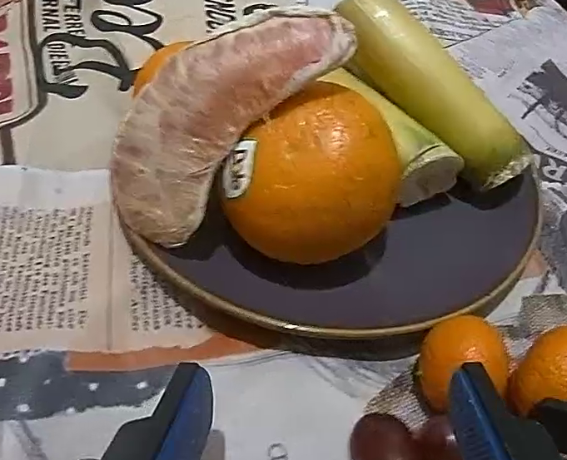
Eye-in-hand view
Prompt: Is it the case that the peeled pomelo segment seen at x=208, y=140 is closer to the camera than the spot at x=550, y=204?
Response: yes

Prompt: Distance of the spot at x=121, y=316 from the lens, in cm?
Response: 17.6 centimeters

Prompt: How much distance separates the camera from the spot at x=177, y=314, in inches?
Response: 7.2 inches

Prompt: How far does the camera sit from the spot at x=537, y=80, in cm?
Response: 30.3 centimeters

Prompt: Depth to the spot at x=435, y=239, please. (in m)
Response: 0.210 meters

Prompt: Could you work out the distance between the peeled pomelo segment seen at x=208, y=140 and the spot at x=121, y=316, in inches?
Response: 2.7 inches

